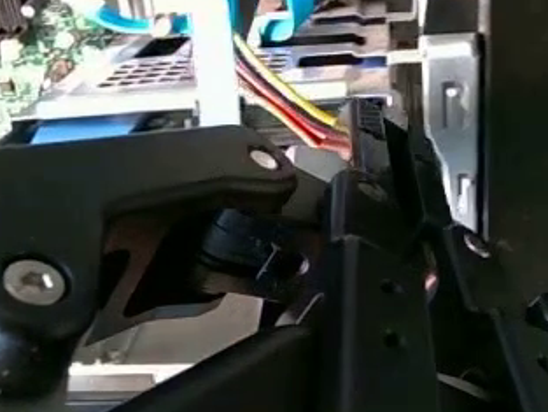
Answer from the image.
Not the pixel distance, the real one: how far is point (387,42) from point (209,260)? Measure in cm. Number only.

14.5

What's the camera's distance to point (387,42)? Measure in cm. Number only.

23.2

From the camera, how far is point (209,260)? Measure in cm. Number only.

11.2

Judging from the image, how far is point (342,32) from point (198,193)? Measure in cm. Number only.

16.0

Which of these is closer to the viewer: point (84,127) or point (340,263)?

point (340,263)

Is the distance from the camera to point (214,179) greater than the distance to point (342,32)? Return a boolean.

false

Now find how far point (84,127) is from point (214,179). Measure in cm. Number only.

10.2

